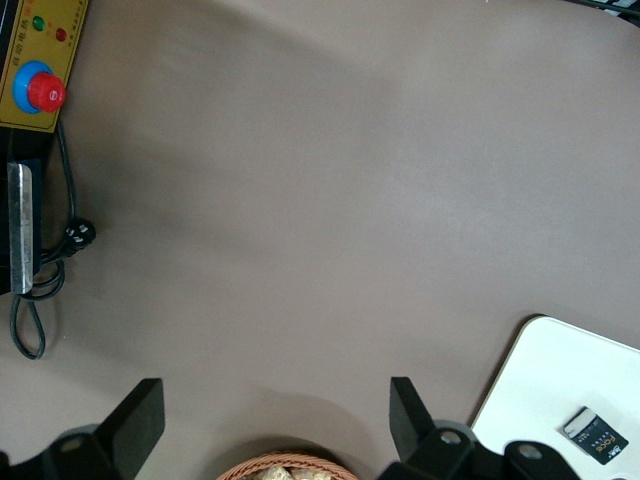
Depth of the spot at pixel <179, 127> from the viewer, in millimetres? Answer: 489 mm
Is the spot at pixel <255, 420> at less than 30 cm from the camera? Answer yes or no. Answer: no
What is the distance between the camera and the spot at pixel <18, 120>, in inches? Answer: 16.8 in
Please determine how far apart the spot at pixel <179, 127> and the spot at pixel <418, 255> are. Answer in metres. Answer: 0.347 m
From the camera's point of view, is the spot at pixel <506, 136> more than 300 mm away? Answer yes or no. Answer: yes
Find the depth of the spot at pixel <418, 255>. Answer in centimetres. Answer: 50.8 cm
